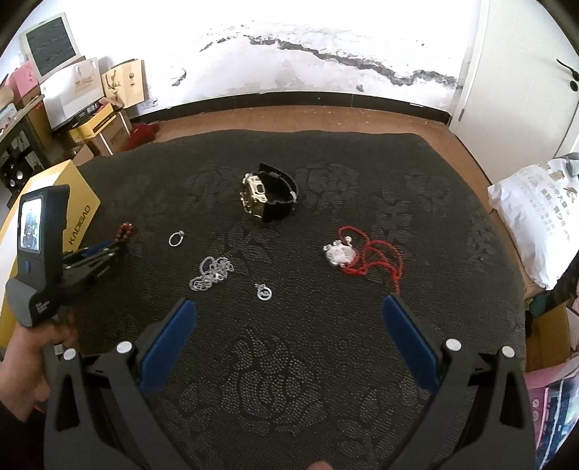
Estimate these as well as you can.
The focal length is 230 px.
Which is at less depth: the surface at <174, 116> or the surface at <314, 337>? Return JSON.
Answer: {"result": "surface at <314, 337>"}
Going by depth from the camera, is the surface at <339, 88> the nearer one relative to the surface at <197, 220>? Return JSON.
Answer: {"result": false}
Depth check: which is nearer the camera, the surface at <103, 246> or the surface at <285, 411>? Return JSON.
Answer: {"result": "surface at <285, 411>"}
